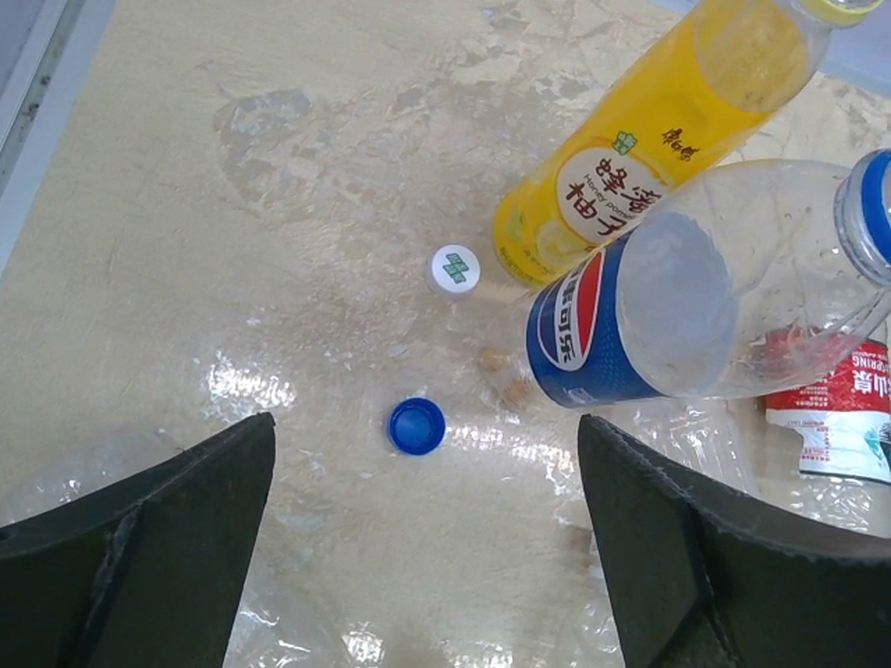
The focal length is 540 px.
Which way should I push the orange-yellow bottle at pixel (738, 59) to get it farther from the white bottle cap at pixel (453, 267): right or left, from the camera's view?
A) right
B) left

A)

Suppose a detector swapped the horizontal pixel positions of the orange-yellow bottle at pixel (738, 59) and the white bottle cap at pixel (453, 267), with x growing rightward. Would the x-value it gives the orange-yellow bottle at pixel (738, 59) be too small or too large?
A) too small
B) too large

A)

